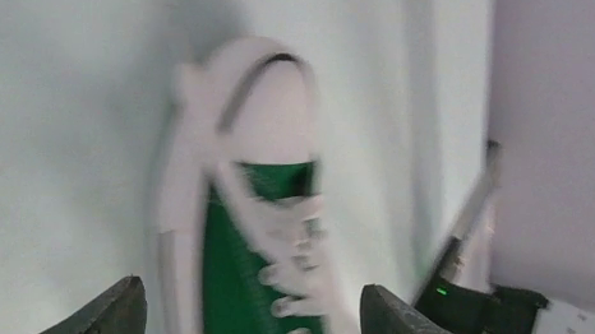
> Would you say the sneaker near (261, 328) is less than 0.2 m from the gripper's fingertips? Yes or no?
yes
